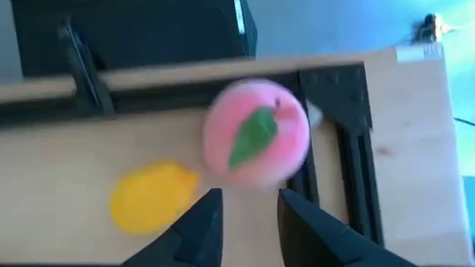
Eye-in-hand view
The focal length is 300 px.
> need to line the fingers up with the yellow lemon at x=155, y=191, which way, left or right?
left
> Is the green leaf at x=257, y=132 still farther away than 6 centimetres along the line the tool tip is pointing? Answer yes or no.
Yes.
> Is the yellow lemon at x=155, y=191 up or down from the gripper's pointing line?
down
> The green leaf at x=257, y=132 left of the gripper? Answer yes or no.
No.
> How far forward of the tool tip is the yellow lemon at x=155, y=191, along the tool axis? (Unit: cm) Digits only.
8.8
